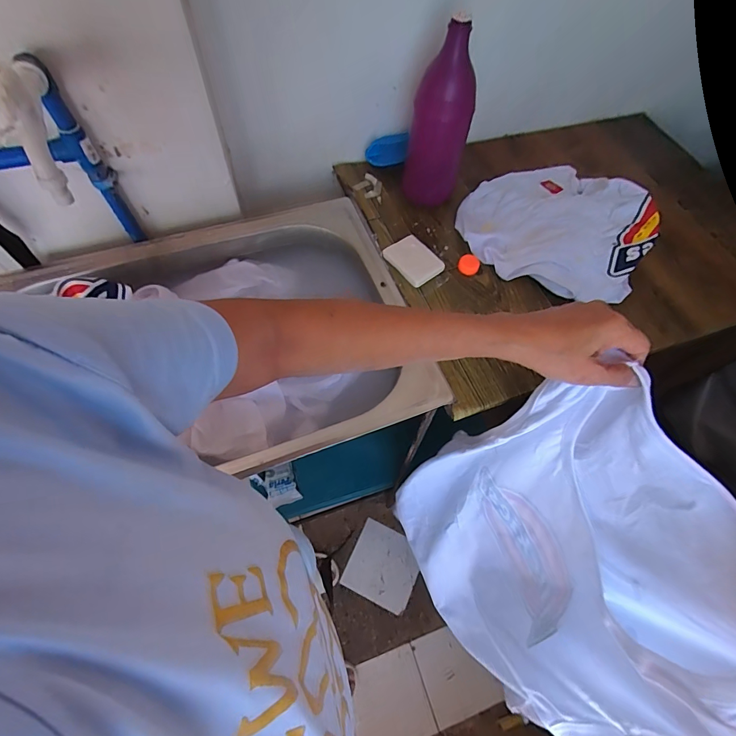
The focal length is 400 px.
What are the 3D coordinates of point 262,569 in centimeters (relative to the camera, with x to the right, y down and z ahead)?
(-5.8, 11.0, 21.7)

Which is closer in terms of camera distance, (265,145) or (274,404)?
(274,404)

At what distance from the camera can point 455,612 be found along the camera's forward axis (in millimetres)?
779

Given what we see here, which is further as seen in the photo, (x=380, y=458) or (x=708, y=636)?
(x=380, y=458)

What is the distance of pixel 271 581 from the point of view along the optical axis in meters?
0.218

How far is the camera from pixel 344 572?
1.149 m

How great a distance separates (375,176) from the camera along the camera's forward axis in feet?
2.268

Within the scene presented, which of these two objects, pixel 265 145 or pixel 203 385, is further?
pixel 265 145

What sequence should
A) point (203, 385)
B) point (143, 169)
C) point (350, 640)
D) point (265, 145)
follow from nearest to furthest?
point (203, 385) → point (143, 169) → point (265, 145) → point (350, 640)

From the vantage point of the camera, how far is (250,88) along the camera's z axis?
0.502 meters

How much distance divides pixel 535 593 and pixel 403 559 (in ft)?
2.279

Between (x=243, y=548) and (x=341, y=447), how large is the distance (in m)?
0.738

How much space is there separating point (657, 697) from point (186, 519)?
37.3cm

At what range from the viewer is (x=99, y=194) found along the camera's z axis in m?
0.533

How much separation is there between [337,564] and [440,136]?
3.584 ft

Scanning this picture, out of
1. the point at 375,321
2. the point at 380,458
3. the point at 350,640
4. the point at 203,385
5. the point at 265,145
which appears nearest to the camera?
the point at 203,385

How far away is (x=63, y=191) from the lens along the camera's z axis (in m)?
0.380

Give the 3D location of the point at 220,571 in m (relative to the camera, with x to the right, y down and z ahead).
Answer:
(-0.072, 0.098, 0.192)

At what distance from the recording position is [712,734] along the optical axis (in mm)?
254

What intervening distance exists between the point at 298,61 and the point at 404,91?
0.258 meters

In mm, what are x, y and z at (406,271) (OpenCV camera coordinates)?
(57, -143, 589)

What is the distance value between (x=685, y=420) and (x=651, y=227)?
602mm

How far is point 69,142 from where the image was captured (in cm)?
47.1
